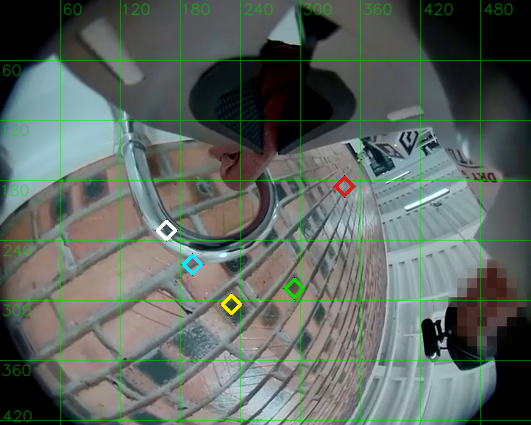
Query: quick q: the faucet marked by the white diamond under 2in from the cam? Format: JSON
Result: {"estimate": false}
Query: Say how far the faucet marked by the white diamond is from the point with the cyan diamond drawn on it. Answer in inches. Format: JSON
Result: {"estimate_in": 3.4}
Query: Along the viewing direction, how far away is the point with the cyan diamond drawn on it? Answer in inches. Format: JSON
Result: {"estimate_in": 5.7}
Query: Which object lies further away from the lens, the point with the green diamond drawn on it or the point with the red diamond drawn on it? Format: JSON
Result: {"estimate": "point with the red diamond drawn on it"}
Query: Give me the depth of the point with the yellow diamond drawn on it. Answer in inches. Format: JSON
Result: {"estimate_in": 6.0}
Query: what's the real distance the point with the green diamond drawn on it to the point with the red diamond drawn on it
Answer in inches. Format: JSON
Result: {"estimate_in": 30.7}
